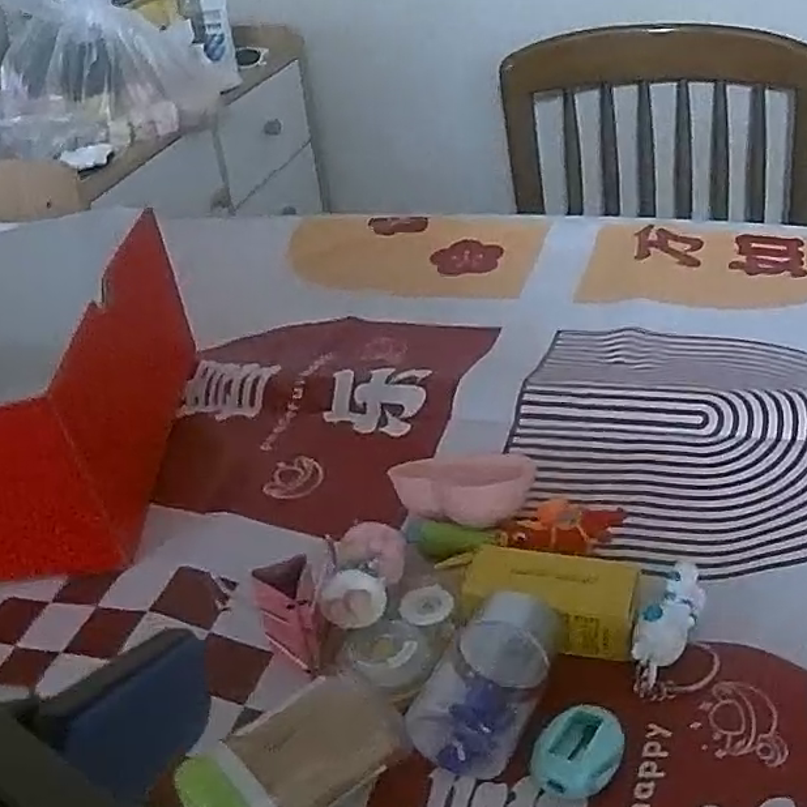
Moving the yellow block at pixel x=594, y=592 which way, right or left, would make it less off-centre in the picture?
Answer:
left
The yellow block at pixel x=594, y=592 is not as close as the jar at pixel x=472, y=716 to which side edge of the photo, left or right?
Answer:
left
